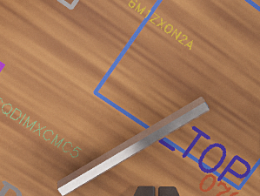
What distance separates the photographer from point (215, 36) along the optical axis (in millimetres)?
110

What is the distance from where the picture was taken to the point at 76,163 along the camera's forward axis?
12.4cm

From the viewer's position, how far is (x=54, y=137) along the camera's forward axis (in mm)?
122

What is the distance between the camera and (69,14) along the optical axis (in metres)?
0.110

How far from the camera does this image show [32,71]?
0.379ft
